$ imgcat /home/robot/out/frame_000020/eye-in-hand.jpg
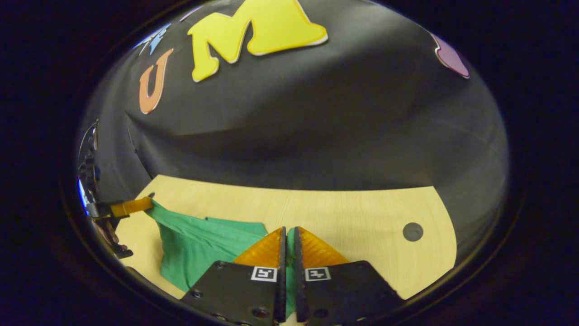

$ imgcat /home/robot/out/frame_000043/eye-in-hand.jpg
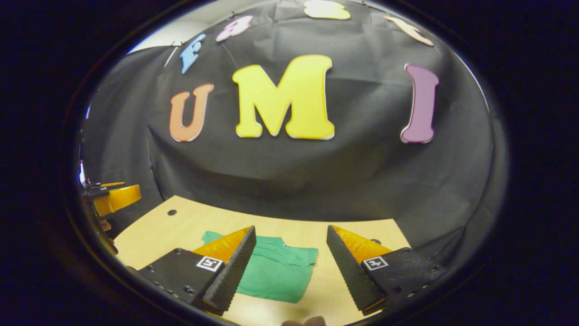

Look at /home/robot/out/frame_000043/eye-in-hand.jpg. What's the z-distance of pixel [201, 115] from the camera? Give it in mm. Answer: 501
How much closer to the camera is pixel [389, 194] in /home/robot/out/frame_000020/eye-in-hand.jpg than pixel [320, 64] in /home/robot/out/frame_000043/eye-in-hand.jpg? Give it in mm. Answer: 46
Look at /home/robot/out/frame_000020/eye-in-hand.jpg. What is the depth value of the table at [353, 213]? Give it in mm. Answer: 265
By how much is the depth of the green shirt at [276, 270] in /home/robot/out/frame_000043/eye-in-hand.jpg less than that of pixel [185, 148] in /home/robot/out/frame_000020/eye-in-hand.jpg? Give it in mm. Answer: 125
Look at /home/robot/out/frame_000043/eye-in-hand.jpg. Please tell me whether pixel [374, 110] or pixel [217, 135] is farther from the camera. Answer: pixel [217, 135]
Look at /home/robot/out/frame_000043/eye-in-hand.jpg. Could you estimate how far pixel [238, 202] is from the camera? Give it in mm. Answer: 615
